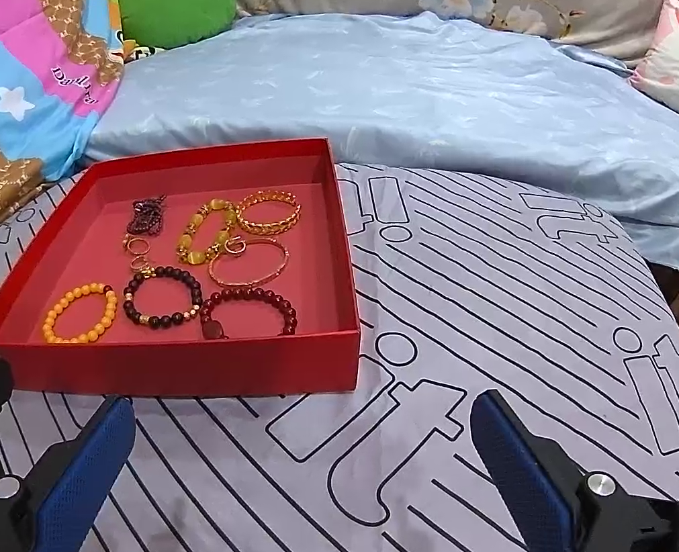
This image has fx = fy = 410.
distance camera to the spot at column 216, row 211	36.1 centimetres
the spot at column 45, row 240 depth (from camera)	27.2 centimetres
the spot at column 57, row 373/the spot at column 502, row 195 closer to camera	The spot at column 57, row 373
